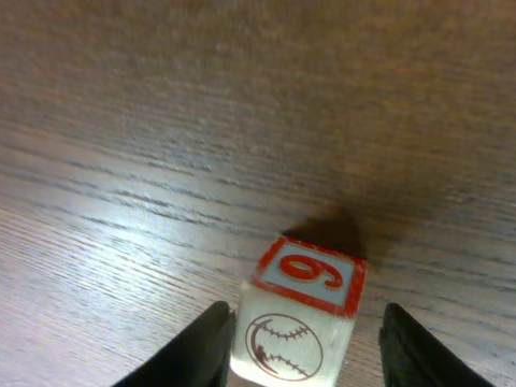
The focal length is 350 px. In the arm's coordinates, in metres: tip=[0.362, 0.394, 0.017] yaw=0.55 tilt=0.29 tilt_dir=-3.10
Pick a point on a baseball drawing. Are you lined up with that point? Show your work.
Baseball drawing: at (282, 342)
Spot straight below the gripper: (303, 320)
Error right in the image ≈ -0.002 m
Error up in the image ≈ 0.000 m
Image right, in the arm's axes = (cos(yaw), sin(yaw)) = (cos(0.55), sin(0.55)) = (0.853, 0.523)
Image up, in the arm's axes = (-sin(yaw), cos(yaw)) = (-0.523, 0.853)
Move = error right × image right + error up × image up = -0.002 × (0.853, 0.523) + 0.000 × (-0.523, 0.853) = (-0.002, -0.001) m
Goal = tip + move = (0.362, 0.394) + (-0.002, -0.001) = (0.360, 0.393) m
Distance to move = √((-0.002)² + (-0.001)²) = 0.002 m
Lined up (within 0.02 m)? 0.002 < 0.02, so yes
